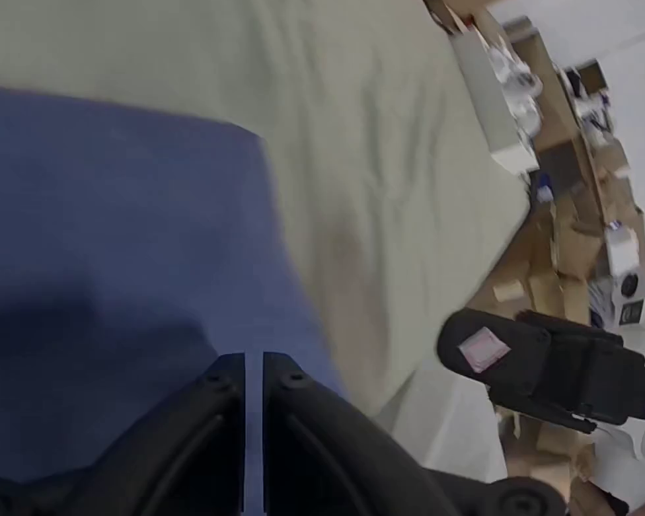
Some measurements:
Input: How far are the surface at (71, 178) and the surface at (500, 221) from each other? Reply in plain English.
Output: Measured point to point, the surface at (71, 178) and the surface at (500, 221) are 62.5 centimeters apart.
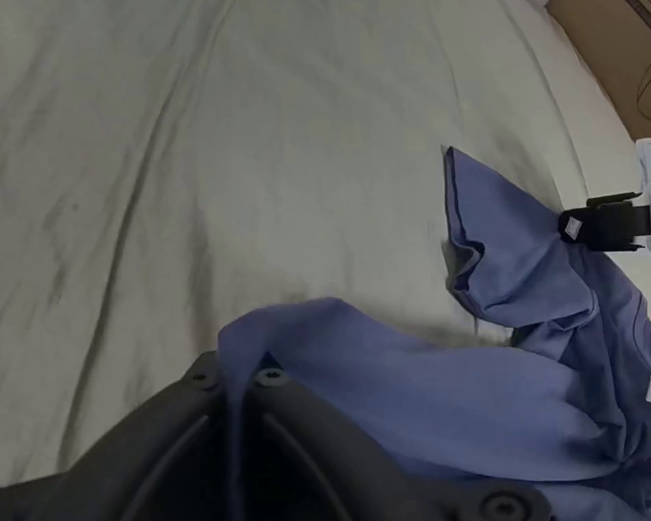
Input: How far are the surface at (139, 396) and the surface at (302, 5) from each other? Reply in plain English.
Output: Measured point to point, the surface at (139, 396) and the surface at (302, 5) are 42.3 centimeters apart.
